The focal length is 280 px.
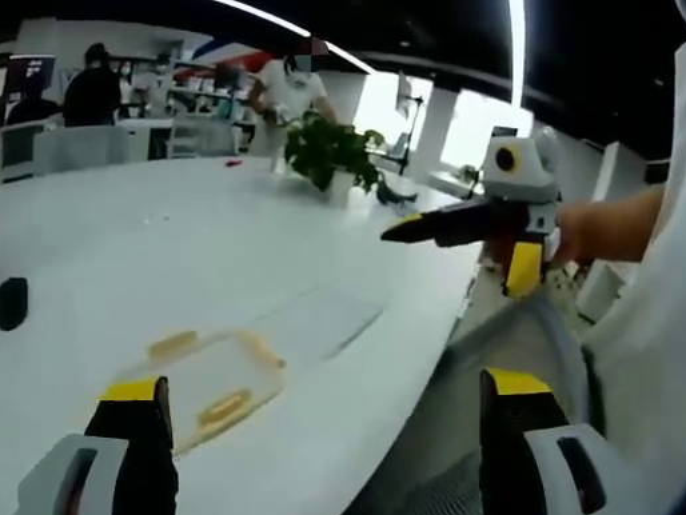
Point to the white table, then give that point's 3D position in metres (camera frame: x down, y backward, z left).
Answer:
[159,246], at (-0.018, -0.444, 0.338)

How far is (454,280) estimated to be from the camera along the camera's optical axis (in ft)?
2.140

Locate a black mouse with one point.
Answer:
[10,303]

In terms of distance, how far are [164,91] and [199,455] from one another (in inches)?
175.33

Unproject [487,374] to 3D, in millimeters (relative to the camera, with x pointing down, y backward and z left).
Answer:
(52, -107, -65)

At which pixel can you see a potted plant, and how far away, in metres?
(339, 152), 0.876 metres

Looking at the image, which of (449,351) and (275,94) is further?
(275,94)

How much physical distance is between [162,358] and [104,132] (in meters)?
1.071

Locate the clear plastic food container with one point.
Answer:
[212, 379]

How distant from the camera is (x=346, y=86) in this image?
571.3cm

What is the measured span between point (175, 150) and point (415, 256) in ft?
9.276

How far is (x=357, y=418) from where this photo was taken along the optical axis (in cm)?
27.1

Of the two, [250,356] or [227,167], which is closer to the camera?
[250,356]

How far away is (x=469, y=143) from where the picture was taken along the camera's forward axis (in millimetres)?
4878

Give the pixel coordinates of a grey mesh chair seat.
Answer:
[426, 512]

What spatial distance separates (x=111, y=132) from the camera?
2.515ft

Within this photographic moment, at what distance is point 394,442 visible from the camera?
26.0 centimetres

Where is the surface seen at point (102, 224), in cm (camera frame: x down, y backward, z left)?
(-6.4, -43.6, 50.8)

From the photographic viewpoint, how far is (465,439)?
23.1 centimetres

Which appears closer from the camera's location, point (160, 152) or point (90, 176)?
point (90, 176)

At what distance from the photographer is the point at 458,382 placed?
348mm

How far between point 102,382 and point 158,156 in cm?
306.6
